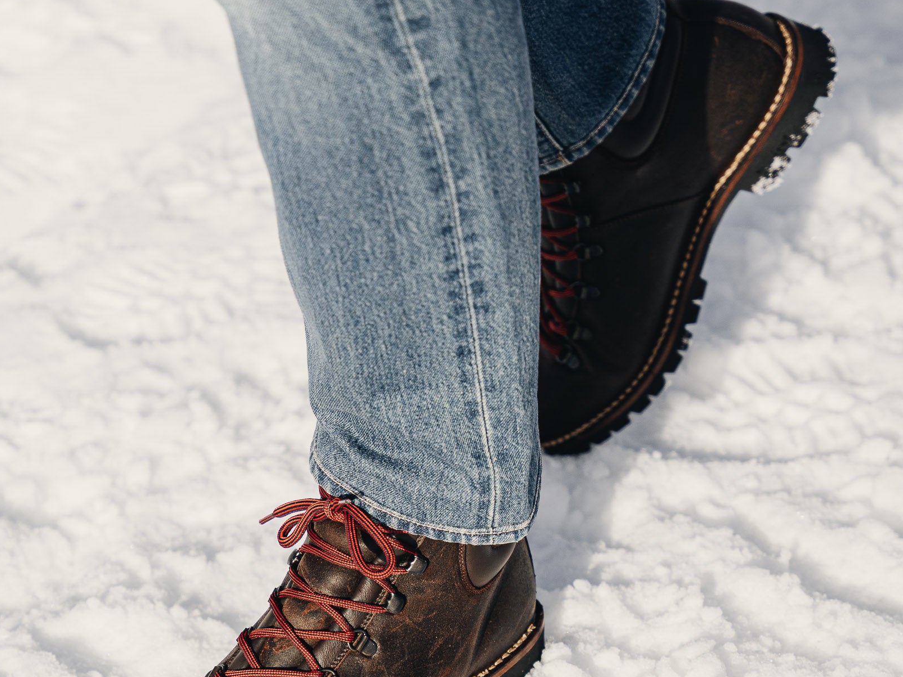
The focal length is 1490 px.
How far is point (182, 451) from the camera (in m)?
1.14
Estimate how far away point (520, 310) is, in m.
0.76
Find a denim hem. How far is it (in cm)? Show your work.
Position in the image: (415, 523)
Edge pixels: (314, 477), (521, 538)
Apparent size = √((521 - 314)² + (538 - 477)²) = 216 px
Physical size ≈ 11.8 cm
Distance from the camera = focal length · physical size / apparent size = 1490 · 11.8 / 216 = 81.4 cm
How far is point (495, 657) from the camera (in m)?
0.92
